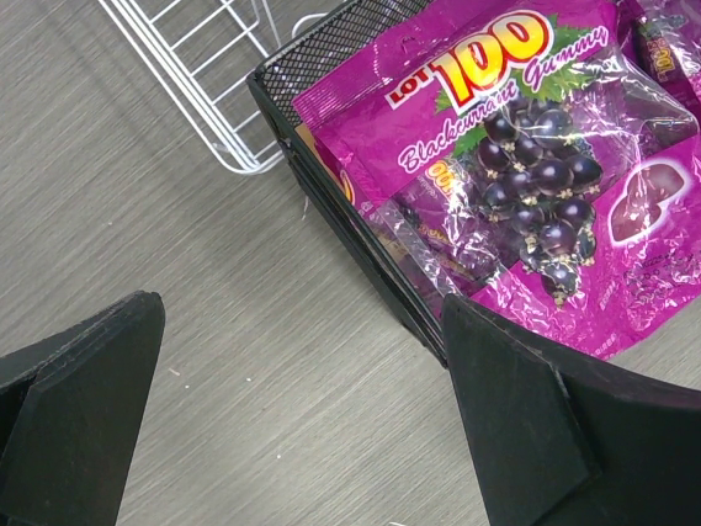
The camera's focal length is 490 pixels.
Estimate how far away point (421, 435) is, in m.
0.423
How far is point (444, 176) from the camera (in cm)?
17.9
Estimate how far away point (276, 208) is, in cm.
42.8
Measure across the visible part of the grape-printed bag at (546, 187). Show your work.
Physical size ≈ 17.3 cm
Endpoints: (419, 15), (651, 330)
Size in the image = √((651 − 419)² + (330 − 15)²) = 391 px
